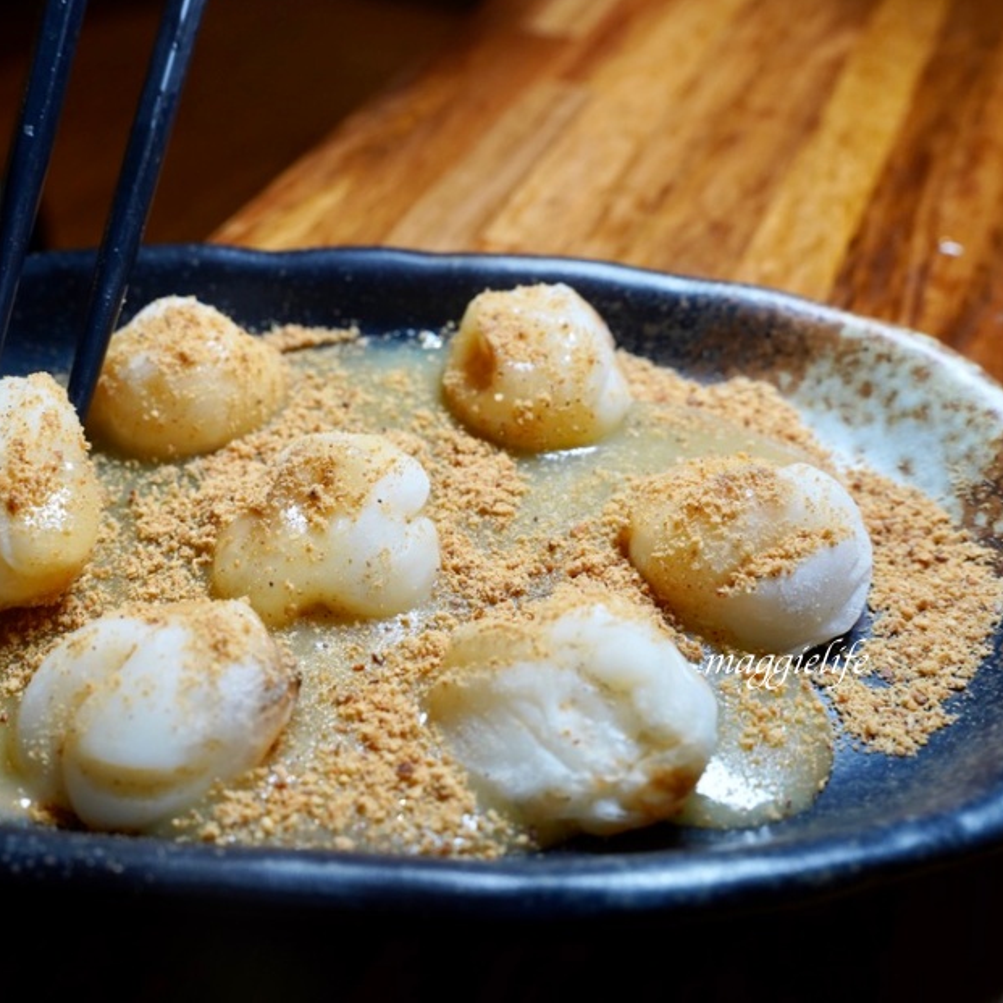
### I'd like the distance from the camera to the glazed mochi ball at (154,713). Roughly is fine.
24 cm or so.

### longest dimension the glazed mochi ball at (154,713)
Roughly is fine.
I'd say 4 cm.

